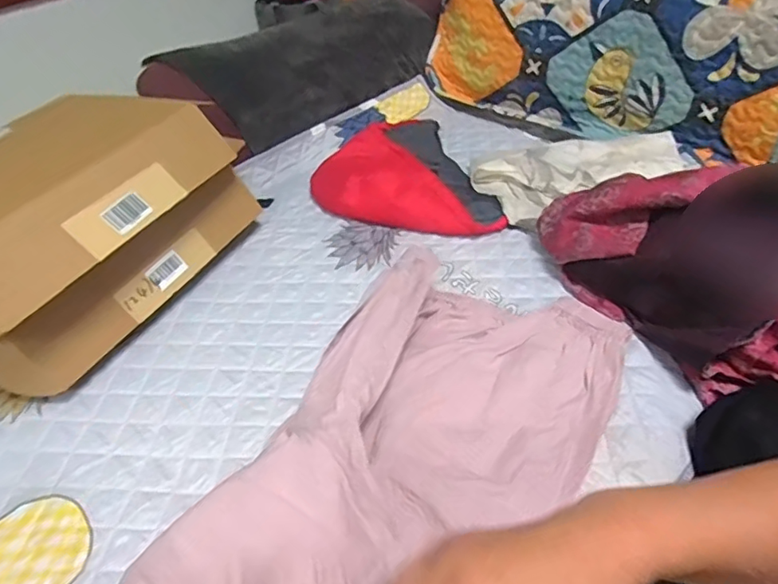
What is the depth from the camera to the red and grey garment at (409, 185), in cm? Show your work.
Edge pixels: (310, 192), (507, 219)
True size across the line of sight: about 31.9 cm
Size in the image = sqrt((507 - 310)^2 + (219 - 192)^2) = 199 px
Focal length: about 550 px
Depth = focal length * true size / size in the image = 550 * 31.9 / 199 = 88.2 cm
